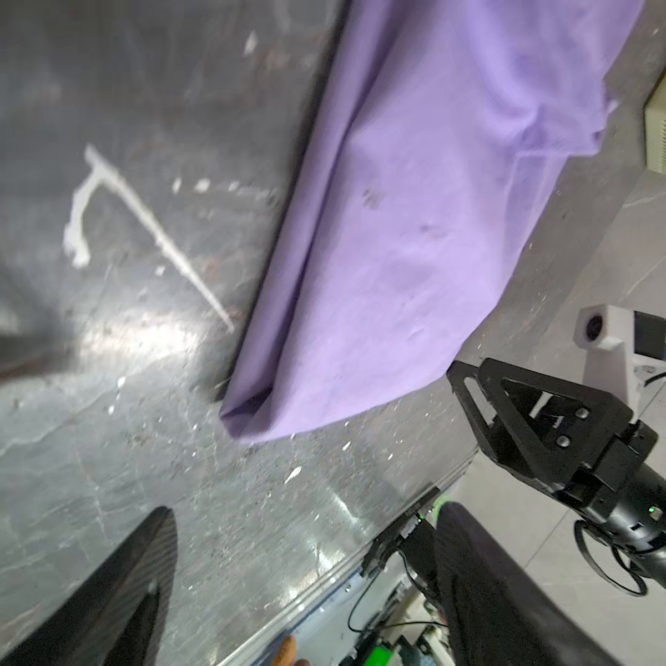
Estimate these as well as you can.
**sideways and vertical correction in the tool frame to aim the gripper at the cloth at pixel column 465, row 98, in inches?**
Right 2.1 inches, then up 3.6 inches

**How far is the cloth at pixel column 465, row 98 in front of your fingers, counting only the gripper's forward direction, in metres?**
Approximately 0.078 metres

